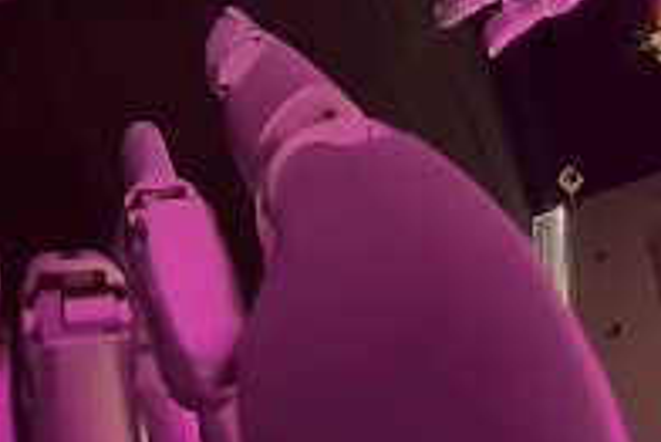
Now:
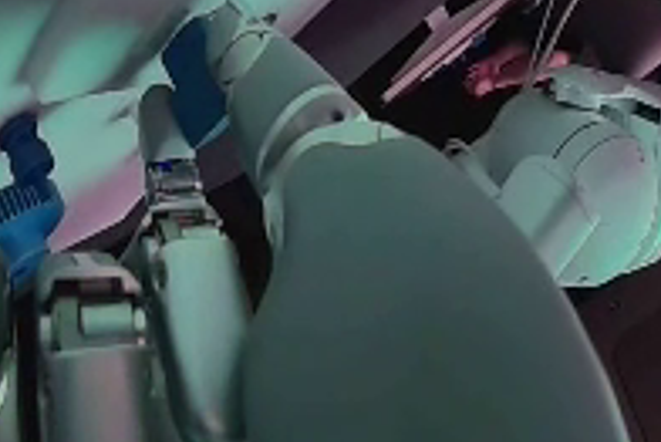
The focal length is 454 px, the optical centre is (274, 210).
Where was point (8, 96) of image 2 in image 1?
out of view
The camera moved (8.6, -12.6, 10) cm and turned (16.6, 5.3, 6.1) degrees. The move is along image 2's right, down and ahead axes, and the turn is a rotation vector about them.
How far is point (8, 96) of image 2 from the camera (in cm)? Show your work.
Same point in image 1: out of view, so can't triangulate
Depth ≈ 11.2 cm
